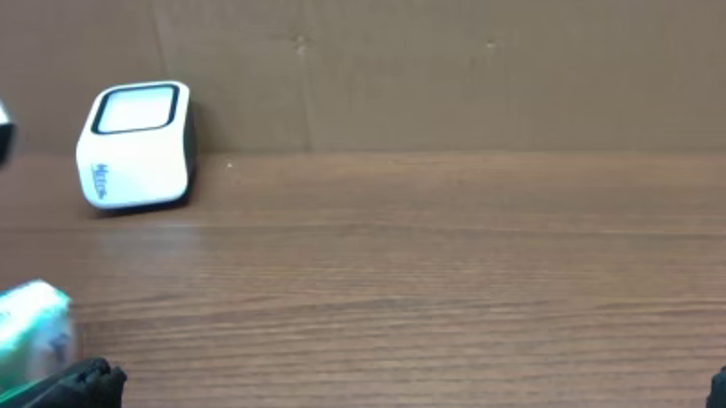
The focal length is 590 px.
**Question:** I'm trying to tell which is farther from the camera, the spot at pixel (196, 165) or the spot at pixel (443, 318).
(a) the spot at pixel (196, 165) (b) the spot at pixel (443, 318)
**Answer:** a

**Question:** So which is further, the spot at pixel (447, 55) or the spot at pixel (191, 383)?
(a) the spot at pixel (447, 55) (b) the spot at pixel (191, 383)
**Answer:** a

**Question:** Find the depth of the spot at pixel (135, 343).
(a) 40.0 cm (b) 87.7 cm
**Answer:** a

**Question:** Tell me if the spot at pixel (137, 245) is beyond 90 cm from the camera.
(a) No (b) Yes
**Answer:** a

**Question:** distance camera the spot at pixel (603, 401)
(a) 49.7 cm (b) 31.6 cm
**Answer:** b

